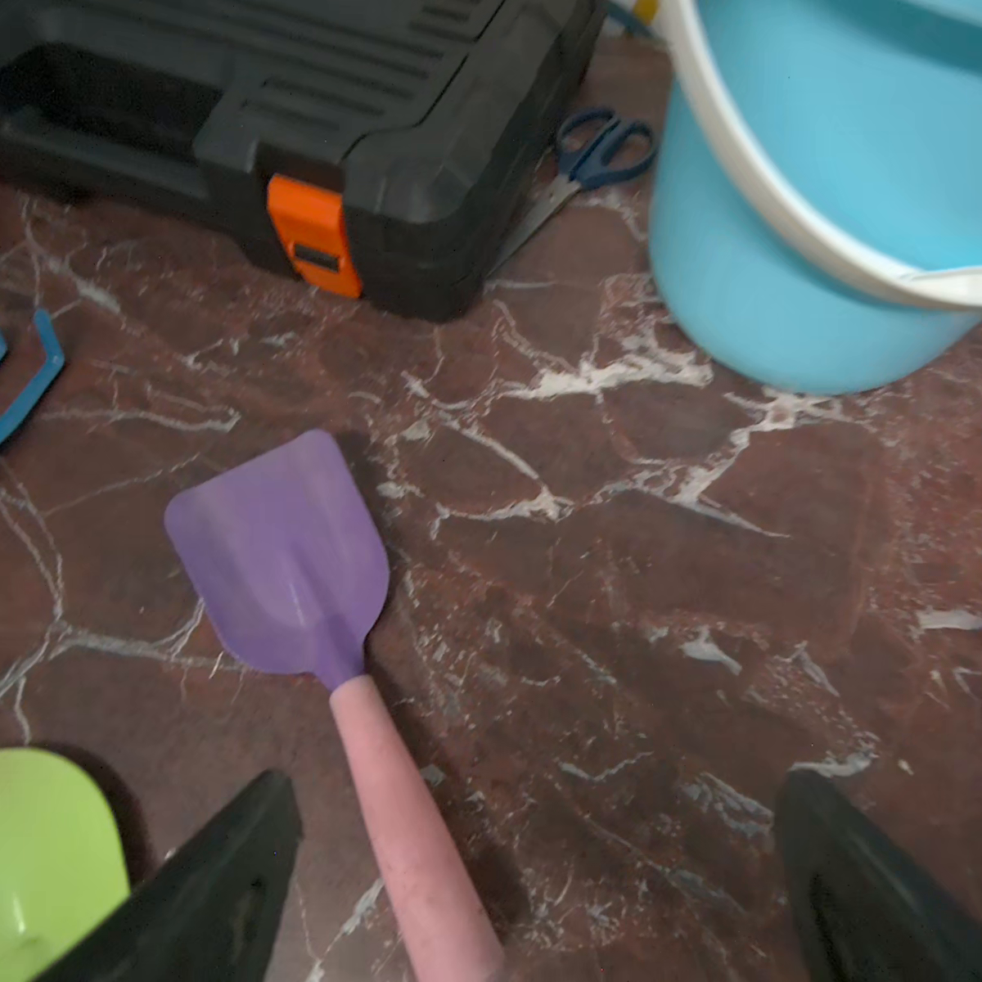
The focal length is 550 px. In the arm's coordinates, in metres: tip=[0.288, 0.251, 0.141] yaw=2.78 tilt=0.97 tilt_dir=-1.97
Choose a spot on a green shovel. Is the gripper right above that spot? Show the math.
Green shovel: pixel (0, 859)
Spot straight below the gripper: (518, 807)
Error right in the picture ≈ -0.180 m
Error up in the picture ≈ -0.017 m
Picture right, in the arm's axes = (cos(yaw), sin(yaw)) = (cos(2.78), sin(2.78)) = (-0.935, 0.354)
Picture up, in the arm's axes = (-sin(yaw), cos(yaw)) = (-0.354, -0.935)
Move = error right · picture right + error up · picture up = -0.180 · (-0.935, 0.354) + (-0.017) · (-0.354, -0.935) = (0.174, -0.048) m
Target = tip + move = (0.288, 0.251) + (0.174, -0.048) = (0.462, 0.203) m
Distance to move = √(0.174² + (-0.048)²) = 0.180 m
Lined up (within 0.02 m)? 0.180 ≥ 0.02, so no
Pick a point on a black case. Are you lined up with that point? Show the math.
Black case: pixel (239, 110)
Spot straight below the gripper: (518, 807)
Error right in the picture ≈ -0.134 m
Error up in the picture ≈ 0.254 m
Picture right, in the arm's axes = (cos(yaw), sin(yaw)) = (cos(2.78), sin(2.78)) = (-0.935, 0.354)
Picture up, in the arm's axes = (-sin(yaw), cos(yaw)) = (-0.354, -0.935)
Move = error right · picture right + error up · picture up = -0.134 · (-0.935, 0.354) + 0.254 · (-0.354, -0.935) = (0.035, -0.285) m
Target = tip + move = (0.288, 0.251) + (0.035, -0.285) = (0.323, -0.034) m
Distance to move = √(0.035² + (-0.285)²) = 0.287 m
Lined up (within 0.02 m)? 0.287 ≥ 0.02, so no
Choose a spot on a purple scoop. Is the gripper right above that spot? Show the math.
Purple scoop: pixel (281, 554)
Spot straight below the gripper: (518, 807)
Error right in the picture ≈ -0.103 m
Error up in the picture ≈ 0.087 m
Picture right, in the arm's axes = (cos(yaw), sin(yaw)) = (cos(2.78), sin(2.78)) = (-0.935, 0.354)
Picture up, in the arm's axes = (-sin(yaw), cos(yaw)) = (-0.354, -0.935)
Move = error right · picture right + error up · picture up = -0.103 · (-0.935, 0.354) + 0.087 · (-0.354, -0.935) = (0.066, -0.118) m
Target = tip + move = (0.288, 0.251) + (0.066, -0.118) = (0.354, 0.133) m
Distance to move = √(0.066² + (-0.118)²) = 0.135 m
Lined up (within 0.02 m)? 0.135 ≥ 0.02, so no
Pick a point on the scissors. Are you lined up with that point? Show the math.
Scissors: pixel (601, 154)
Spot straight below the gripper: (518, 807)
Error right in the picture ≈ 0.045 m
Error up in the picture ≈ 0.341 m
Picture right, in the arm's axes = (cos(yaw), sin(yaw)) = (cos(2.78), sin(2.78)) = (-0.935, 0.354)
Picture up, in the arm's axes = (-sin(yaw), cos(yaw)) = (-0.354, -0.935)
Move = error right · picture right + error up · picture up = 0.045 · (-0.935, 0.354) + 0.341 · (-0.354, -0.935) = (-0.163, -0.303) m
Target = tip + move = (0.288, 0.251) + (-0.163, -0.303) = (0.125, -0.052) m
Distance to move = √((-0.163)² + (-0.303)²) = 0.344 m
Lined up (within 0.02 m)? 0.344 ≥ 0.02, so no
